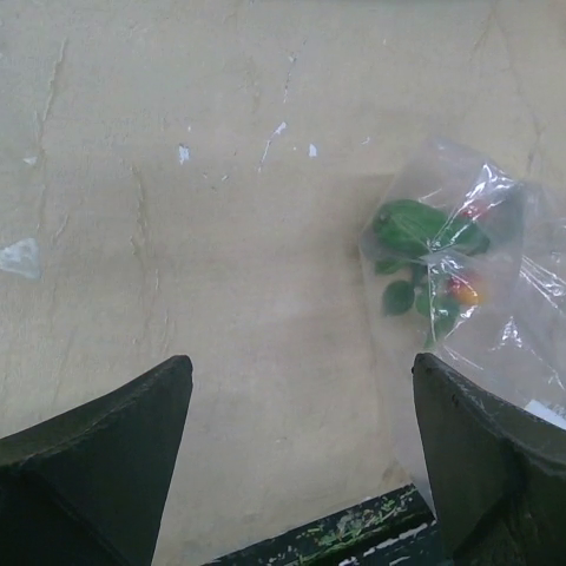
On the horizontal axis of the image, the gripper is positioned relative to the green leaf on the left.
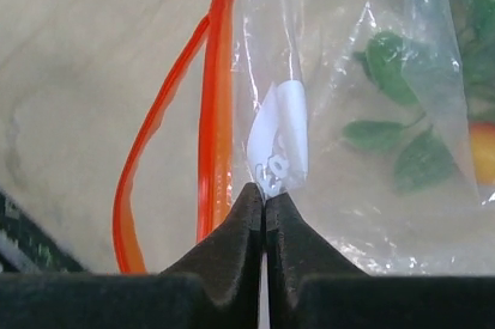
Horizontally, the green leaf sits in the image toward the right.
